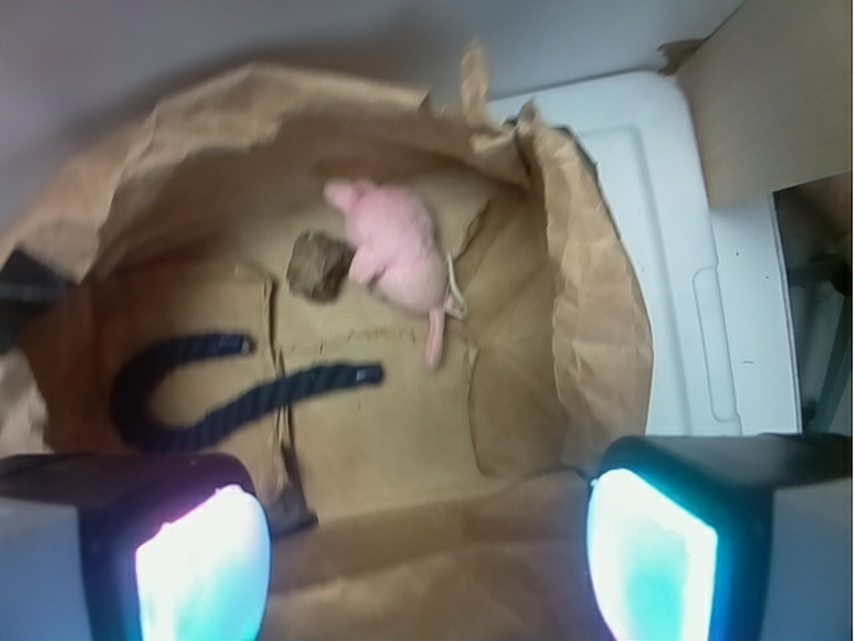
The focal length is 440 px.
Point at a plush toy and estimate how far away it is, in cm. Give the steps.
Position in the image: (390, 227)
Edge pixels: (357, 282), (442, 256)
Span in pixels = sqrt((442 - 357)**2 + (282 - 256)**2) = 89 px
Physical span ~ 4.3 cm
Depth = focal length * physical span / span in pixels = 440 * 4.3 / 89 = 21.3 cm
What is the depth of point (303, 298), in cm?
25.0
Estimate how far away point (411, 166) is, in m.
0.224
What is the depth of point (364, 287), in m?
0.248
